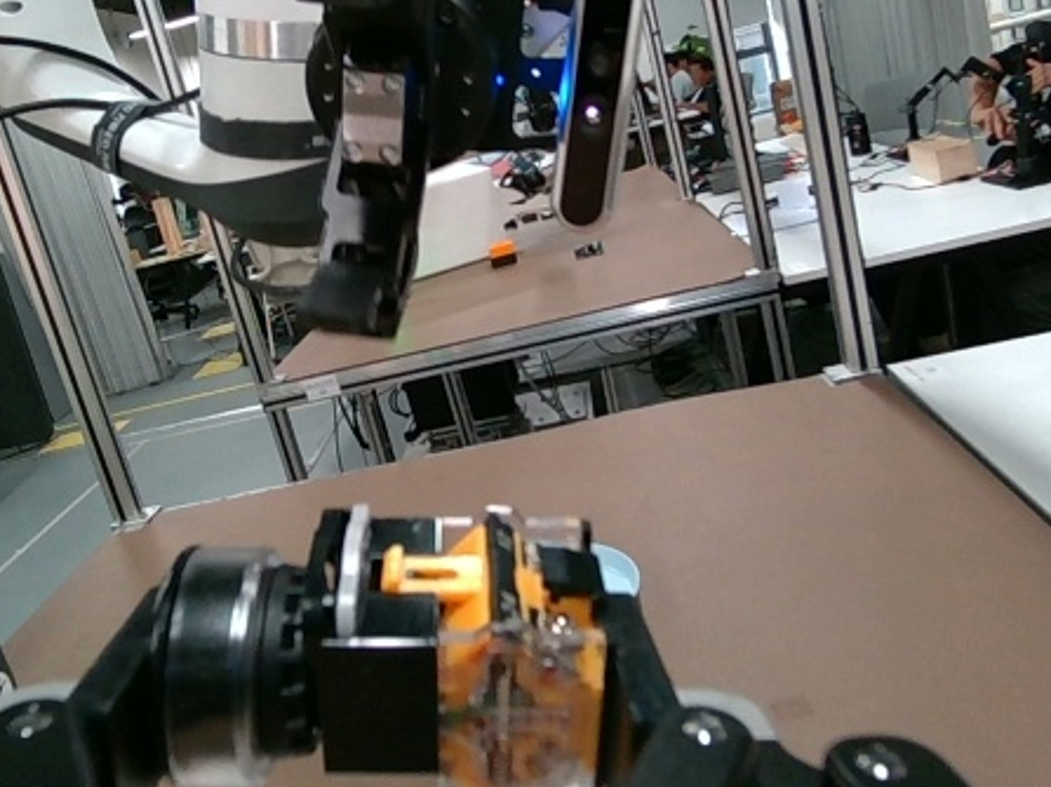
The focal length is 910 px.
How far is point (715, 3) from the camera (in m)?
1.877
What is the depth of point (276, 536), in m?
1.262
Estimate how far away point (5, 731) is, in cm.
11.0
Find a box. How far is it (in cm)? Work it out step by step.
Position in the image: (941, 158)
Opposite edges: (910, 166), (974, 150)
Span in the image = √((974 − 910)² + (166 − 150)²) = 66 px
True span ≈ 17.2 cm
Depth = focal length × true span ÷ span in the image = 910 × 17.2 ÷ 66 = 237.2 cm
